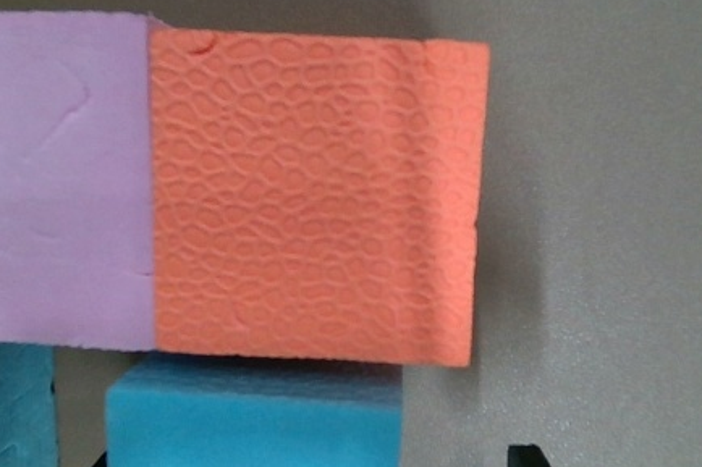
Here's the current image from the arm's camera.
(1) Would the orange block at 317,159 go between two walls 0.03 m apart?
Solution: No.
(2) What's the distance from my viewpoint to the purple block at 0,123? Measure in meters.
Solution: 0.114
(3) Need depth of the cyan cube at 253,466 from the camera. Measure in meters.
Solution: 0.120
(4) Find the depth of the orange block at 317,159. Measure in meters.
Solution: 0.110
